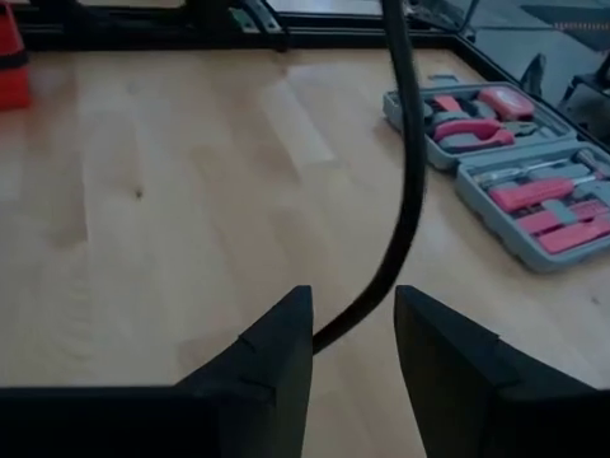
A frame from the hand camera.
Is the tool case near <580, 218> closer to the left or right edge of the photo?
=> Right.
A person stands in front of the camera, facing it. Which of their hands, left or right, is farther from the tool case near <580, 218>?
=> Right.
